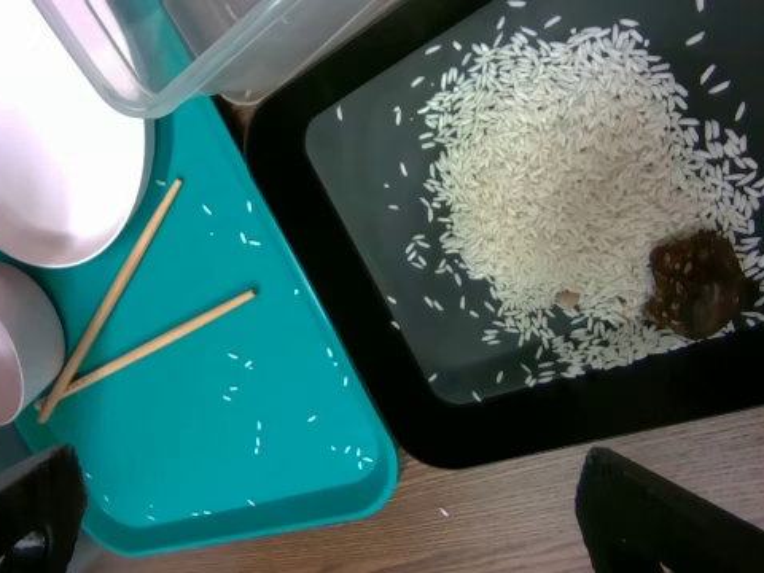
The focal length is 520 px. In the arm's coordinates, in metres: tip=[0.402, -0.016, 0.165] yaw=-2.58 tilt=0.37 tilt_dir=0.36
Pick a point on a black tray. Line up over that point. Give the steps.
Black tray: at (758, 366)
Where the gripper would land: (457, 242)
Error right in the picture ≈ 0.124 m
Error up in the picture ≈ -0.037 m
Picture right, in the arm's axes = (cos(yaw), sin(yaw)) = (cos(-2.58), sin(-2.58)) = (-0.846, -0.533)
Picture up, in the arm's axes = (-sin(yaw), cos(yaw)) = (0.533, -0.846)
Move = error right × picture right + error up × picture up = 0.124 × (-0.846, -0.533) + (-0.037) × (0.533, -0.846) = (-0.125, -0.035) m
Goal = tip + move = (0.402, -0.016) + (-0.125, -0.035) = (0.277, -0.051) m
Length of the move = √((-0.125)² + (-0.035)²) = 0.130 m
Lined up already (within 0.02 m)? 0.130 ≥ 0.02, so no
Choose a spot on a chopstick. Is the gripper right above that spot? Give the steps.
Chopstick: at (144, 244)
Where the gripper would land: (457, 242)
Error right in the picture ≈ -0.183 m
Error up in the picture ≈ -0.020 m
Picture right, in the arm's axes = (cos(yaw), sin(yaw)) = (cos(-2.58), sin(-2.58)) = (-0.846, -0.533)
Picture up, in the arm's axes = (-sin(yaw), cos(yaw)) = (0.533, -0.846)
Move = error right × picture right + error up × picture up = -0.183 × (-0.846, -0.533) + (-0.020) × (0.533, -0.846) = (0.144, 0.114) m
Goal = tip + move = (0.402, -0.016) + (0.144, 0.114) = (0.546, 0.098) m
Length of the move = √(0.144² + 0.114²) = 0.184 m
Lined up (within 0.02 m)? 0.184 ≥ 0.02, so no
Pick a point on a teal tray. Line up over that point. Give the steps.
Teal tray: at (185, 491)
Where the gripper would land: (457, 242)
Error right in the picture ≈ -0.177 m
Error up in the picture ≈ -0.206 m
Picture right, in the arm's axes = (cos(yaw), sin(yaw)) = (cos(-2.58), sin(-2.58)) = (-0.846, -0.533)
Picture up, in the arm's axes = (-sin(yaw), cos(yaw)) = (0.533, -0.846)
Move = error right × picture right + error up × picture up = -0.177 × (-0.846, -0.533) + (-0.206) × (0.533, -0.846) = (0.040, 0.269) m
Goal = tip + move = (0.402, -0.016) + (0.040, 0.269) = (0.442, 0.253) m
Length of the move = √(0.040² + 0.269²) = 0.272 m
Lined up already (within 0.02 m)? 0.272 ≥ 0.02, so no
